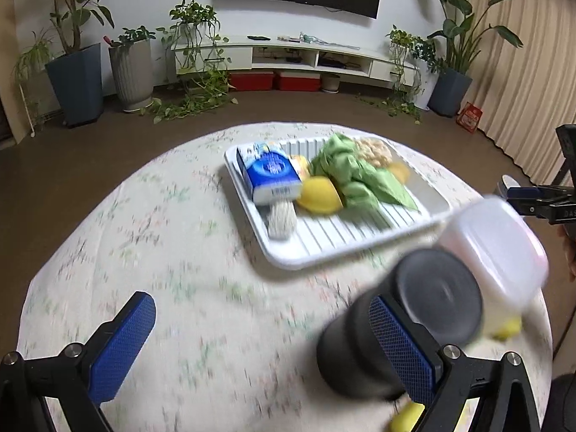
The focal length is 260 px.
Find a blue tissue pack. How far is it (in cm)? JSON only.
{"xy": [271, 177], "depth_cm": 26.0}
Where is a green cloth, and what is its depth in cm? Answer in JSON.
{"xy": [367, 186], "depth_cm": 27.8}
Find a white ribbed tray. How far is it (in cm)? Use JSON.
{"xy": [320, 238], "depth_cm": 27.4}
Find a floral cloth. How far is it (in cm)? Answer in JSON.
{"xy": [224, 407], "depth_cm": 15.5}
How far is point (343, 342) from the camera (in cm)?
15.0
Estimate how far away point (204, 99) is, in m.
1.510
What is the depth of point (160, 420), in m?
0.141
